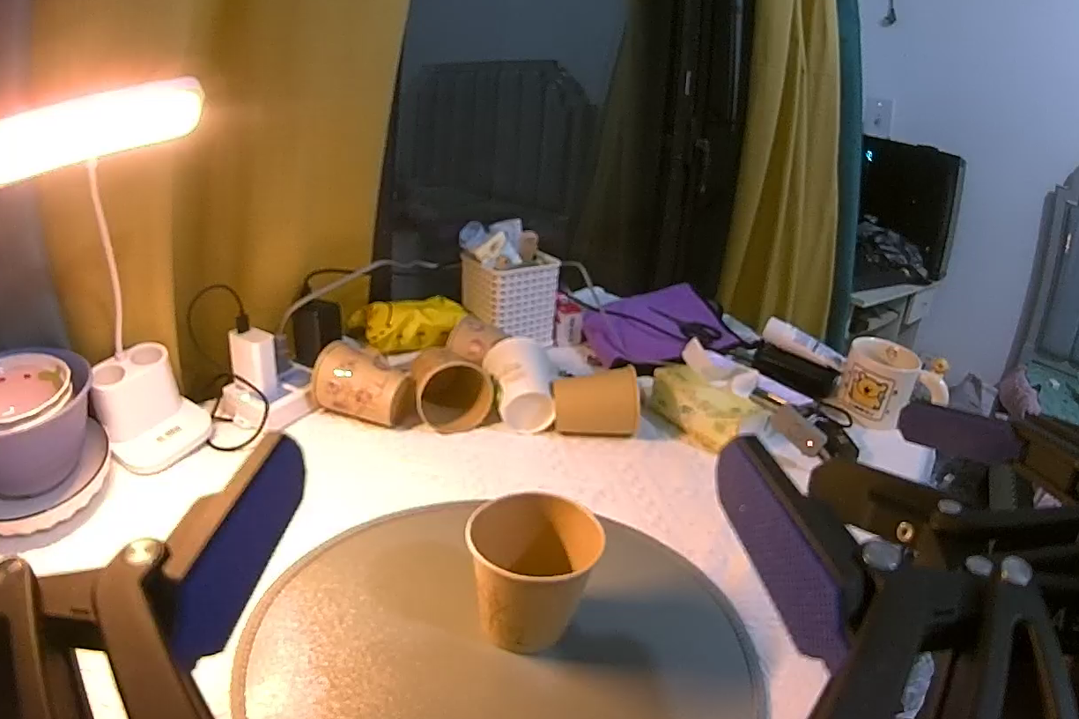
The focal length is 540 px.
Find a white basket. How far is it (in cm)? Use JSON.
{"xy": [507, 299], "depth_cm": 64.6}
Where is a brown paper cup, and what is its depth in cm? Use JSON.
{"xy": [536, 545], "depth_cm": 30.3}
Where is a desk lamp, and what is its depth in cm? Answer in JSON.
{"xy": [150, 422], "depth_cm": 40.7}
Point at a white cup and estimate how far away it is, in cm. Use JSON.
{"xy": [879, 378], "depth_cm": 49.3}
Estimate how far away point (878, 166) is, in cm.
155.4
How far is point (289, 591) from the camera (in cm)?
29.1
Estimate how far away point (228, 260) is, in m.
0.49
